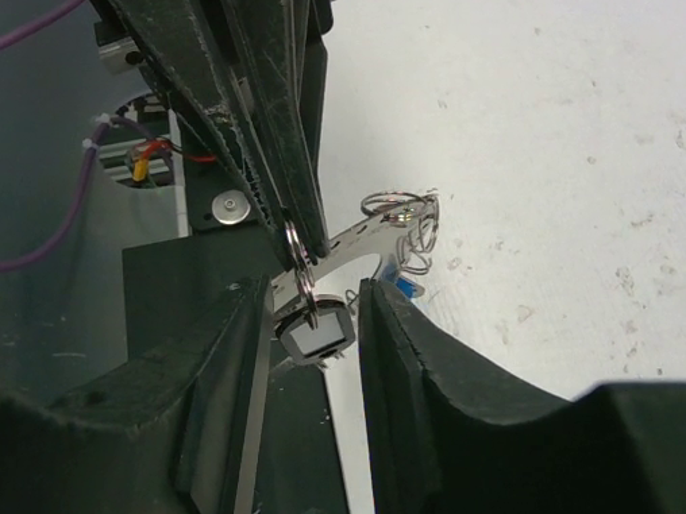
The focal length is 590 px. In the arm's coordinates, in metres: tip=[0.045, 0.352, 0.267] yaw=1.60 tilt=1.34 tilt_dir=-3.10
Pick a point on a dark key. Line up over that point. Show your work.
Dark key: at (313, 329)
Spot straight below the gripper: (318, 309)
Offset right in the picture ≈ -0.001 m
Offset up in the picture ≈ -0.005 m
Picture right, in the arm's axes = (cos(yaw), sin(yaw)) = (cos(1.60), sin(1.60)) = (-0.029, 1.000)
Picture up, in the arm's axes = (-sin(yaw), cos(yaw)) = (-1.000, -0.029)
Move = offset right × picture right + offset up × picture up = -0.001 × (-0.029, 1.000) + (-0.005) × (-1.000, -0.029) = (0.005, -0.001) m
New position = tip + move = (0.045, 0.352) + (0.005, -0.001) = (0.050, 0.351) m
Distance to move = √(0.005² + (-0.001)²) = 0.005 m
Lined up before the move (within 0.02 m)? 0.005 < 0.02, so yes
